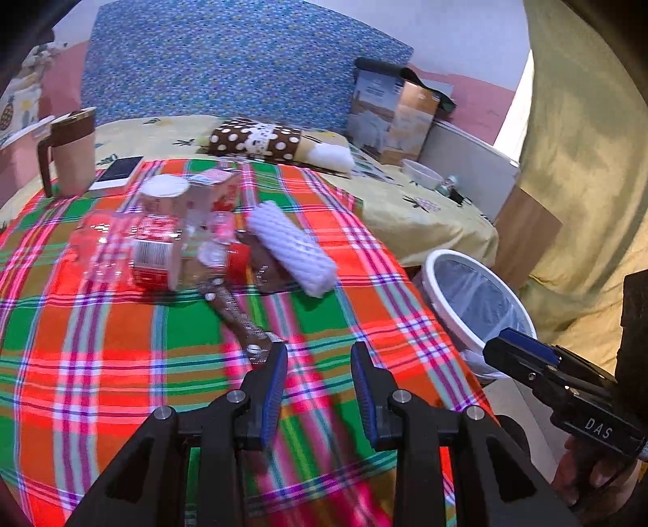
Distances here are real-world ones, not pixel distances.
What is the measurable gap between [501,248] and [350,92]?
122.2 cm

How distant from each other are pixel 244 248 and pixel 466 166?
1.315 m

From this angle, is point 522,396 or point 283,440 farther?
point 522,396

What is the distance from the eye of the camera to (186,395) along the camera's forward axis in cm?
12.8

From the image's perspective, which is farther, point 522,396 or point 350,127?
point 350,127

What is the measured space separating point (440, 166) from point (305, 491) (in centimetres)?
150.0

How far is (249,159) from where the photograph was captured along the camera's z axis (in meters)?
0.678

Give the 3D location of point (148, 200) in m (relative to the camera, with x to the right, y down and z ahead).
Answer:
(-0.150, -0.074, 0.171)

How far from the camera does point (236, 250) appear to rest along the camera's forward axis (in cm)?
18.9

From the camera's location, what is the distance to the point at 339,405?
0.151m

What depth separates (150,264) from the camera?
0.472ft

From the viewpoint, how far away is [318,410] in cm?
14.5

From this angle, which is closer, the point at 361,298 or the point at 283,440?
the point at 283,440

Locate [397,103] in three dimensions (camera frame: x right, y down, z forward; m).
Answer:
(0.365, -0.874, 0.928)

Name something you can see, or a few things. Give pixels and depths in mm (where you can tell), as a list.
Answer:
- white foam net sleeve [291, 247]
- brown wrapper [239, 320]: 171 mm
- phone [117, 170]
- plaid cloth [121, 345]: 132 mm
- cardboard box [393, 117]: 986 mm
- red label [154, 251]: 144 mm

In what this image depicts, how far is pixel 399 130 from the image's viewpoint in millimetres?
1060

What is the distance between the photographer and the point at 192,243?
0.227m

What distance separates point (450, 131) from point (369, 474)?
4.965 ft
